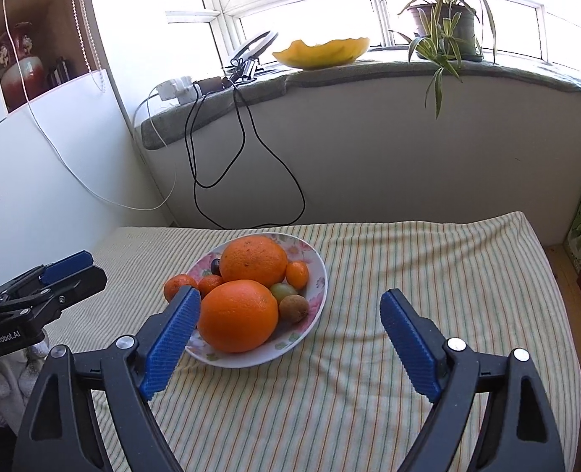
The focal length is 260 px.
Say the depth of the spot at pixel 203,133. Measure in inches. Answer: 19.9 inches
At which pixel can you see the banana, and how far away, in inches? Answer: The camera can't see the banana from here.
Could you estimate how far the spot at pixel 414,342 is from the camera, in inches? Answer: 3.0 inches
